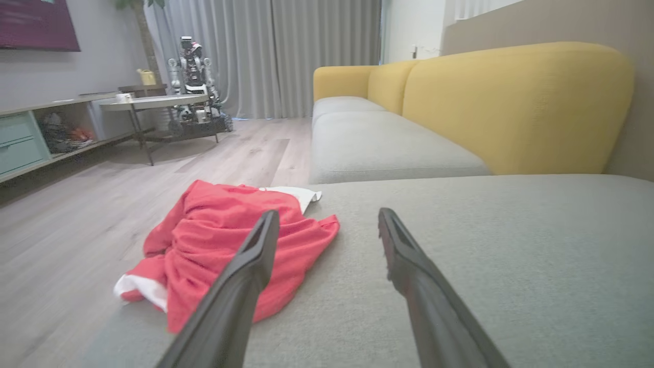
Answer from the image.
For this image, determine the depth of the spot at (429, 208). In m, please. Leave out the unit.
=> 0.42
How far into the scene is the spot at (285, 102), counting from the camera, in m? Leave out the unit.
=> 3.85
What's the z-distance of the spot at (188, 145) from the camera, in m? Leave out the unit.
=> 2.46
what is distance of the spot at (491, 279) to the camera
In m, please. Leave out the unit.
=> 0.28
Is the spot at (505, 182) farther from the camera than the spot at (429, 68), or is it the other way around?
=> spot at (429, 68)
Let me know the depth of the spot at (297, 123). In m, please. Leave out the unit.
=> 3.46
